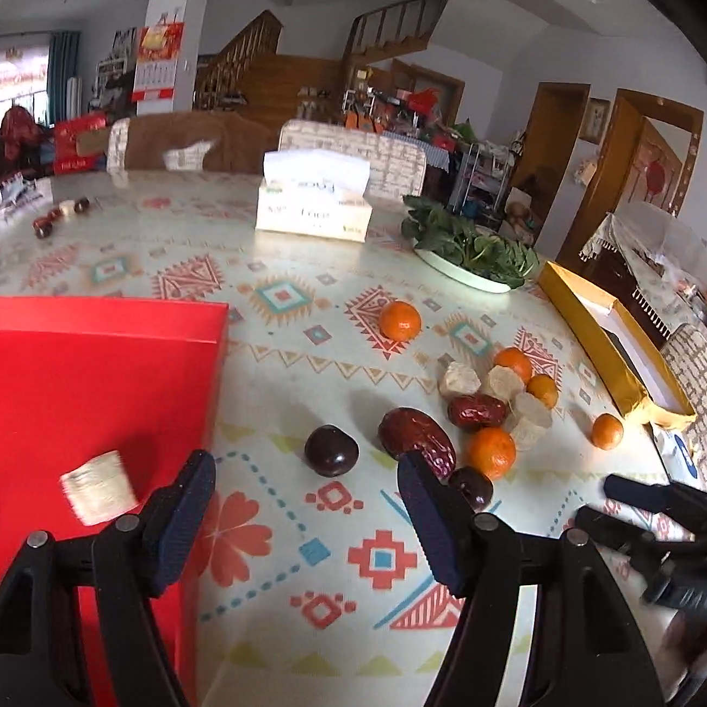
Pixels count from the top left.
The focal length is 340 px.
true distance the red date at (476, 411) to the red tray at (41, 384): 29.7 centimetres.
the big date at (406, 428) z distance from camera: 17.5 centimetres.
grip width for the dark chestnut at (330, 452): 2.8 centimetres.
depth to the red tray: 17.7 centimetres.
